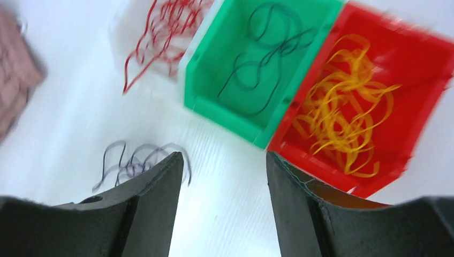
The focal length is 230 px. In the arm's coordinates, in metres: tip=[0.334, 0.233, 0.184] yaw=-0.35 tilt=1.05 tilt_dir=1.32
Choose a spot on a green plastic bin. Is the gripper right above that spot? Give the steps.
Green plastic bin: pixel (256, 53)
Going straight down, the gripper lands at: (246, 160)
Gap right in the picture ≈ 0.017 m
Gap up in the picture ≈ 0.148 m
Picture right, in the arm's axes = (cos(yaw), sin(yaw)) = (cos(-0.35), sin(-0.35)) = (0.939, -0.343)
Picture up, in the arm's axes = (-sin(yaw), cos(yaw)) = (0.343, 0.939)
Move = gap right × picture right + gap up × picture up = 0.017 × (0.939, -0.343) + 0.148 × (0.343, 0.939) = (0.067, 0.133) m
New position = tip + move = (0.334, 0.233) + (0.067, 0.133) = (0.401, 0.366) m
Distance to move = √(0.067² + 0.133²) = 0.149 m
Lined up (within 0.02 m)? 0.149 ≥ 0.02, so no
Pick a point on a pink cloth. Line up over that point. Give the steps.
Pink cloth: pixel (21, 76)
Going straight down, the gripper lands at: (246, 160)
Gap right in the picture ≈ -0.356 m
Gap up in the picture ≈ 0.133 m
Picture right, in the arm's axes = (cos(yaw), sin(yaw)) = (cos(-0.35), sin(-0.35)) = (0.939, -0.343)
Picture up, in the arm's axes = (-sin(yaw), cos(yaw)) = (0.343, 0.939)
Move = gap right × picture right + gap up × picture up = -0.356 × (0.939, -0.343) + 0.133 × (0.343, 0.939) = (-0.289, 0.247) m
New position = tip + move = (0.334, 0.233) + (-0.289, 0.247) = (0.045, 0.480) m
Distance to move = √((-0.289)² + 0.247²) = 0.380 m
Lined up already (within 0.02 m)? 0.380 ≥ 0.02, so no
